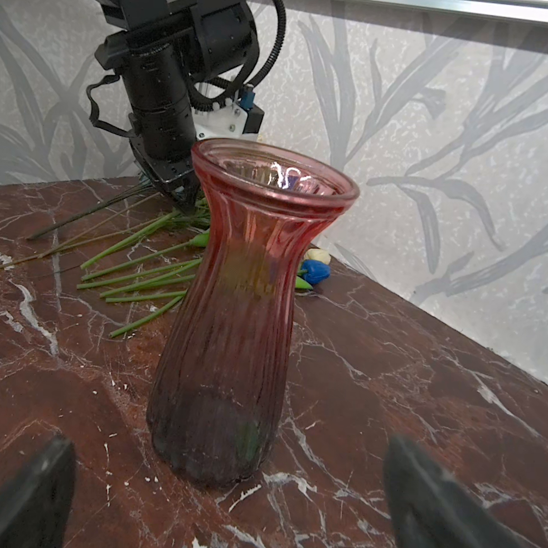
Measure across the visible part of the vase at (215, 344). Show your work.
Physical size ≈ 22.9 cm
Edges: (172, 469), (283, 149)
Size in the image = sqrt((283 - 172)^2 + (469 - 149)^2) = 339 px
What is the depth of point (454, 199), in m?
0.562
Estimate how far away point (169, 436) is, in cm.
26.6
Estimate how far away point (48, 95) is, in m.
0.692
